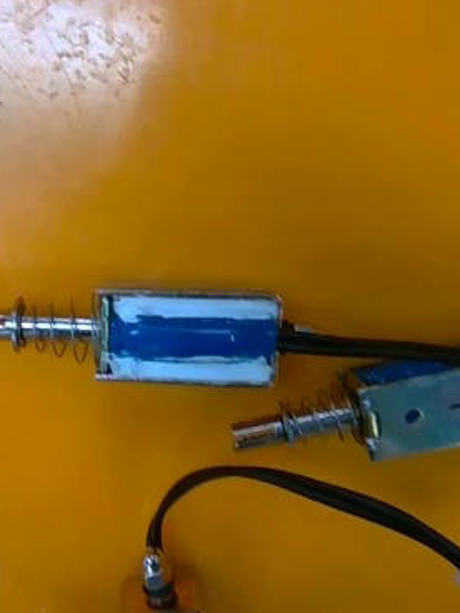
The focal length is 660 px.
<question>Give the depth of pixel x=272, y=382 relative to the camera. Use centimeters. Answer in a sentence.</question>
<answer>That's 11.0 cm.</answer>
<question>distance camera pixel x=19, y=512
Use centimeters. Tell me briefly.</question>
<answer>Estimated at 12.2 cm.</answer>
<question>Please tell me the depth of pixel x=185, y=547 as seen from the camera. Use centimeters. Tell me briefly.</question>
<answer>Close to 12.6 cm.</answer>
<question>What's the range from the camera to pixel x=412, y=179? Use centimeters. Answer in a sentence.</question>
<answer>It's 11.9 cm away.</answer>
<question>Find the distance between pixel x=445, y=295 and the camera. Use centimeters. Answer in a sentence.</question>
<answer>Pixel x=445, y=295 sits about 12.3 cm away.</answer>
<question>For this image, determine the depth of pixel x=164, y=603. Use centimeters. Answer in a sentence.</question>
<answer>I'd say 11.5 cm.</answer>
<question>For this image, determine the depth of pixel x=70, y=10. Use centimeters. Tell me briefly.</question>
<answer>10.9 cm from the camera.</answer>
